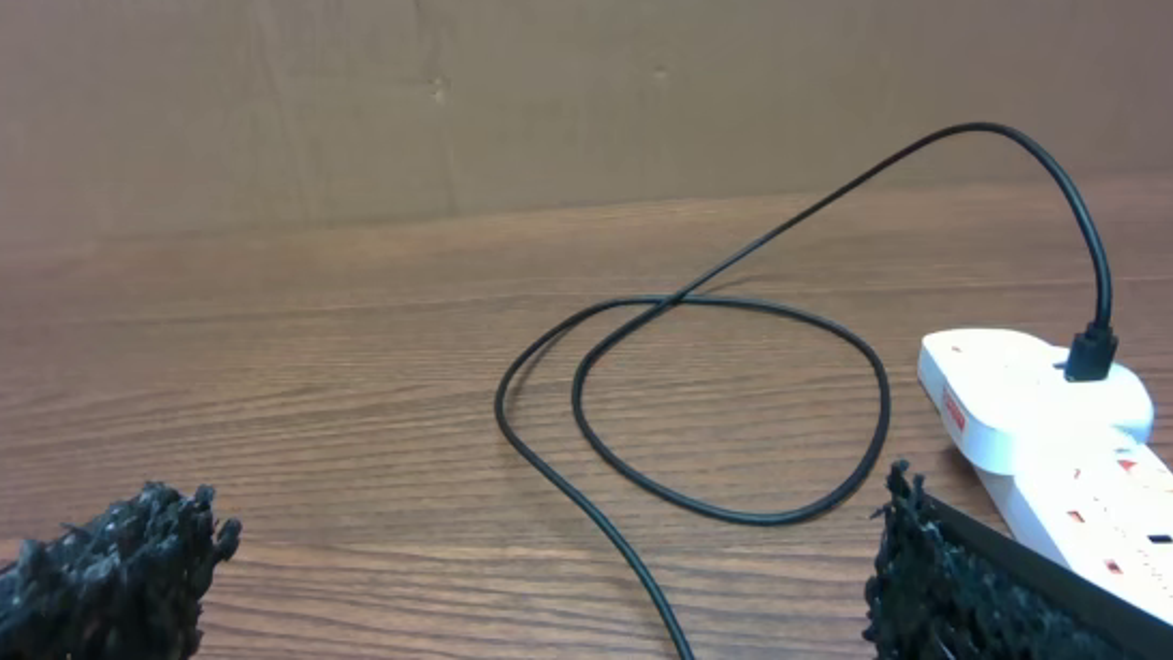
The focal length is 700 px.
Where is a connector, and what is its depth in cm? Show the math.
Location: (1094, 345)
Edge pixels: (1083, 380), (1101, 325)
Size in the image = √((1101 - 1083)² + (380 - 325)²) = 58 px
Actual size ≈ 2.4 cm
Depth = focal length × actual size / size in the image = 700 × 2.4 / 58 = 29.0 cm
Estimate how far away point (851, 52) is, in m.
0.55
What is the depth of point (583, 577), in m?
0.29
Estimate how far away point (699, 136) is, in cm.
59.6
